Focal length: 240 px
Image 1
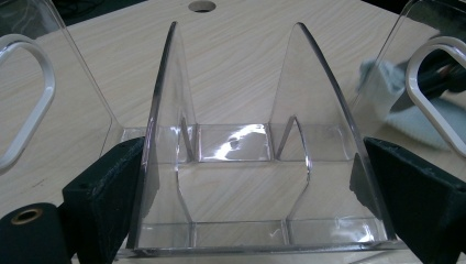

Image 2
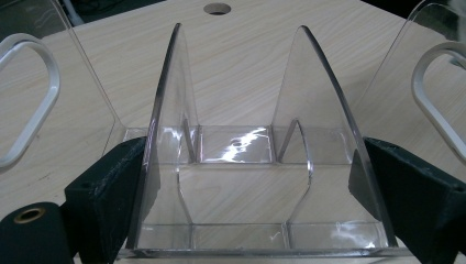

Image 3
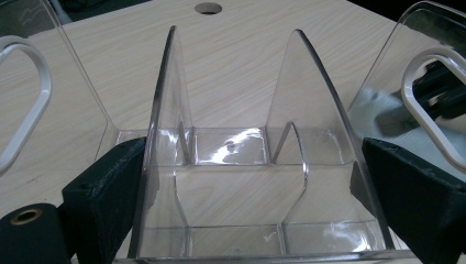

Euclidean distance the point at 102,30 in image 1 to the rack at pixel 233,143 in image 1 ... 0.299 metres
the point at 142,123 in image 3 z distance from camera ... 0.260 metres
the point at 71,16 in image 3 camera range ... 1.624 metres
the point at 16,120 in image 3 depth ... 0.257 metres
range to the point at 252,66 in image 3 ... 0.330 metres
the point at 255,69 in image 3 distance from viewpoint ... 0.327 metres
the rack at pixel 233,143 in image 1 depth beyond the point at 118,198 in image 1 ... 0.177 metres
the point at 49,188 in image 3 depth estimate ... 0.210 metres
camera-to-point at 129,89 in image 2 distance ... 0.296 metres
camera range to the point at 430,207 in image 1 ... 0.064 metres
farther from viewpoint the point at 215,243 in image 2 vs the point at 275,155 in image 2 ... the point at 275,155 in image 2
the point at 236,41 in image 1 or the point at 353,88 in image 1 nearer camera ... the point at 353,88 in image 1
